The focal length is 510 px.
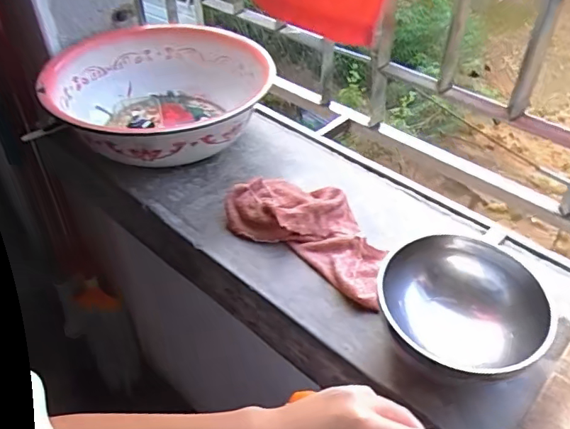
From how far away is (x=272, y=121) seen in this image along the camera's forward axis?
875 mm

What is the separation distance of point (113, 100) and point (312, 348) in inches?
21.11

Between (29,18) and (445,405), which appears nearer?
(445,405)

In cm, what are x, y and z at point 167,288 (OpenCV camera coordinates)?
(-26.7, 16.7, 116.3)

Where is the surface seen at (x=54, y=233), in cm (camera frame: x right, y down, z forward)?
(-49.6, 4.0, 110.2)

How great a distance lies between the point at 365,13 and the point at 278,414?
0.29m

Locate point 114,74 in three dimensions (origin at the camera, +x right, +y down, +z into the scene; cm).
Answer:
(-28.4, -23.2, 85.0)

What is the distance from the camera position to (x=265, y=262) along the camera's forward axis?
625 millimetres

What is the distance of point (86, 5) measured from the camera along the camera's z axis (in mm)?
812

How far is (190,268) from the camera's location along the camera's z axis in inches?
26.58

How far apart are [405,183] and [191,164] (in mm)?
318

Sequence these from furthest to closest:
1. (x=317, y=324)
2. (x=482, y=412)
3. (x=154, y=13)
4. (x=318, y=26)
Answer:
(x=154, y=13) > (x=317, y=324) > (x=482, y=412) > (x=318, y=26)

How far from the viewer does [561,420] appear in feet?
1.49

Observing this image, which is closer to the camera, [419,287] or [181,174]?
[419,287]

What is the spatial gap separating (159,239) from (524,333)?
1.530 feet

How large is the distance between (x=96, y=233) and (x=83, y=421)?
0.72 m

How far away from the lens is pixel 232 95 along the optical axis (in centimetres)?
93.3

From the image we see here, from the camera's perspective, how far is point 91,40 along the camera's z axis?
81.7 centimetres

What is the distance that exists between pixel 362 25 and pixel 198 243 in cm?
36.5

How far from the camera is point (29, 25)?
784 millimetres

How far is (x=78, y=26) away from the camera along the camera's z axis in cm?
81.6

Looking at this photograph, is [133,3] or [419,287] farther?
[133,3]

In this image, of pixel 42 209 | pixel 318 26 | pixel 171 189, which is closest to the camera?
pixel 318 26
